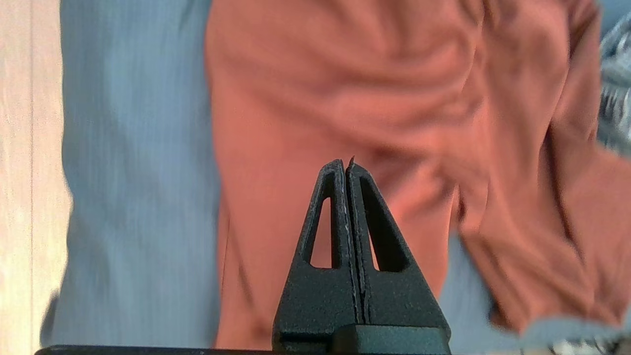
> From this vantage point, how far off is the surface at (532, 213)?
A: 0.361 meters B: 0.714 meters C: 0.183 meters
A: 0.361 meters
> From this vantage point, how far off is the surface at (266, 276)?
A: 0.267 meters B: 0.148 meters
A: 0.267 meters
> From this vantage point, how far off is the surface at (87, 231)?
A: 0.504 meters B: 0.273 meters C: 0.148 meters
B: 0.273 meters
> From this vantage point, how far off is the surface at (358, 116)?
A: 1.425 meters B: 0.285 meters C: 0.833 meters D: 0.487 meters
B: 0.285 meters
> From this vantage point, how far off is the surface at (191, 212)?
A: 0.540 meters B: 0.773 meters C: 0.378 meters D: 0.264 meters
D: 0.264 meters
> From this vantage point, how far off is the surface at (492, 128)?
A: 0.358 meters B: 0.583 meters
A: 0.358 meters
> For the log: distance between the surface at (266, 276) and the surface at (532, 213)?
A: 0.303 meters B: 0.460 meters
A: 0.303 meters
